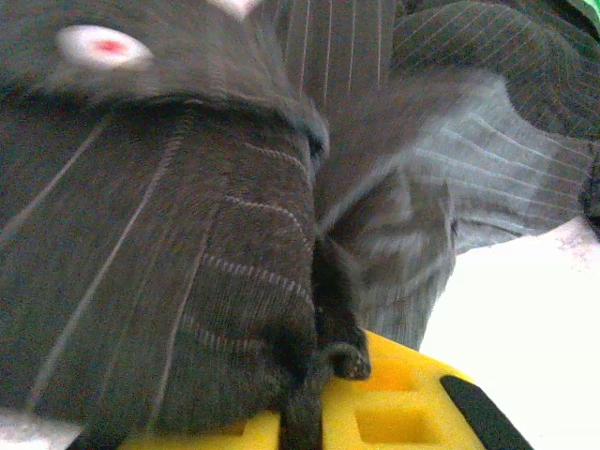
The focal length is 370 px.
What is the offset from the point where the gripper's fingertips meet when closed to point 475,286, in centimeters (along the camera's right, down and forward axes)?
(14.4, 2.2, 20.4)

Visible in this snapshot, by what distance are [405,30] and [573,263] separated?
265mm

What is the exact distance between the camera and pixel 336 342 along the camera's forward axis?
0.075 meters

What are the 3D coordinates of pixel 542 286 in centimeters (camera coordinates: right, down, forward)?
(21.7, 5.6, 32.4)

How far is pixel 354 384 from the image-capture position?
0.209 ft

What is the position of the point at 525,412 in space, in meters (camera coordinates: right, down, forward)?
(0.180, 0.150, 0.288)

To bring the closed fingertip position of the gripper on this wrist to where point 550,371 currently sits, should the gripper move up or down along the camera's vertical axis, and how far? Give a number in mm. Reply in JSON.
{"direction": "down", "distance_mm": 95}

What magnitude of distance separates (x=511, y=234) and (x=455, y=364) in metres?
0.127

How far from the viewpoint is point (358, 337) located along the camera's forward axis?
0.254ft

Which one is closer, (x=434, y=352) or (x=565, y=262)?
(x=434, y=352)

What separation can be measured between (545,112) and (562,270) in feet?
0.508

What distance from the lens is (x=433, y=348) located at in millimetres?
273

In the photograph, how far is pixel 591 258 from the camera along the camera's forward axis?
13.93 inches

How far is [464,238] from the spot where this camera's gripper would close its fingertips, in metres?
0.238

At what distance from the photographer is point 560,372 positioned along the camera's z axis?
1.013 ft

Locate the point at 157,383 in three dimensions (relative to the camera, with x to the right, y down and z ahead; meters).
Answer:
(-0.021, 0.024, 0.055)

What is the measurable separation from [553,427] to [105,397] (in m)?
0.362

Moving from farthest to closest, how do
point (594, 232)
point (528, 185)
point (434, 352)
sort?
point (594, 232) > point (528, 185) > point (434, 352)

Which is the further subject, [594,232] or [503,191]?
[594,232]

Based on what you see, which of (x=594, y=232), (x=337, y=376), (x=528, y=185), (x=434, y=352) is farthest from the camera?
(x=594, y=232)

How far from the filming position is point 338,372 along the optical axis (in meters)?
0.066

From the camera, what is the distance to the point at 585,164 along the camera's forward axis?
0.344 metres

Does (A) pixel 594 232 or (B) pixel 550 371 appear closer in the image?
(B) pixel 550 371

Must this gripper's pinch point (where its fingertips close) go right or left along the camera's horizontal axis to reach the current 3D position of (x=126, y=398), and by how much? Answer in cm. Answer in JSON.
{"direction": "left", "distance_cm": 2.8}

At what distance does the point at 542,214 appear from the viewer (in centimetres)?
33.0

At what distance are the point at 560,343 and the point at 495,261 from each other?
93mm
